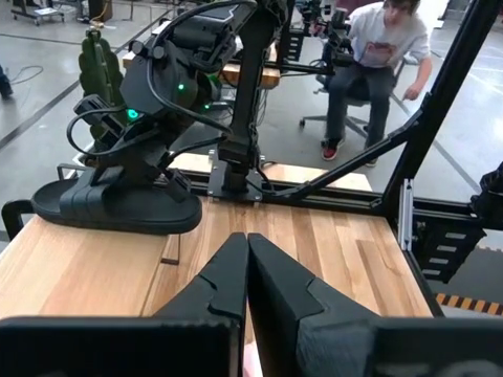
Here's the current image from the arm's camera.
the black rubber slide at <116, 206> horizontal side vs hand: left
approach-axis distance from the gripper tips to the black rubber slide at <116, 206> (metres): 0.365
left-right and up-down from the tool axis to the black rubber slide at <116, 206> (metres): 0.165 left, 0.136 down
